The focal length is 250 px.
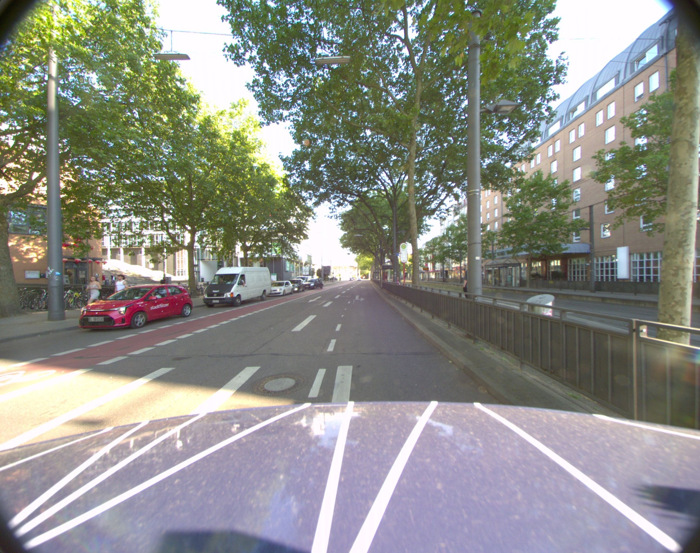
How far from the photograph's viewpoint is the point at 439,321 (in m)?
6.93

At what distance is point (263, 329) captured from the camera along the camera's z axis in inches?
326

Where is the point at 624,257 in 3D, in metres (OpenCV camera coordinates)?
(30.15, -2.36, 27.11)

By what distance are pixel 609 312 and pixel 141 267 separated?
8061 cm

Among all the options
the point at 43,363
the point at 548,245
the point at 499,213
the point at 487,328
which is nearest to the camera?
the point at 487,328

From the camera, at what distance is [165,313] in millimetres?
9584

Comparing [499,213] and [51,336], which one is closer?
[51,336]

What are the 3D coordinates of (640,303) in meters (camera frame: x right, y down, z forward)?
(13.89, 1.18, 11.81)

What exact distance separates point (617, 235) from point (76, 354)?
43.6m

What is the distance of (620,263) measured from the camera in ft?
90.6

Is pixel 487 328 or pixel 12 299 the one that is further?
pixel 12 299

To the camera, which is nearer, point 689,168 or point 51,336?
point 689,168

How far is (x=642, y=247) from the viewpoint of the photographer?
25.6 metres

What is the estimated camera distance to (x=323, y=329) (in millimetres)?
7882

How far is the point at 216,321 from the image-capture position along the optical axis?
1021cm

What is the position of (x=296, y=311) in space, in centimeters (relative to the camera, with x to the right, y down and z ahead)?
(-275, 164, 1240)

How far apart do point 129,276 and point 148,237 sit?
3399 cm

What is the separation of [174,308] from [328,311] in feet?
21.3

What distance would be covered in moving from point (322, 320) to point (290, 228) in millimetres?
23578

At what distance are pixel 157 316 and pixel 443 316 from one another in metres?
10.1

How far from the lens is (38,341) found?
746cm

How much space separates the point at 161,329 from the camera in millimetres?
8771

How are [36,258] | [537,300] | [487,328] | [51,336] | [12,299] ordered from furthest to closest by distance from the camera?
1. [36,258]
2. [537,300]
3. [12,299]
4. [51,336]
5. [487,328]
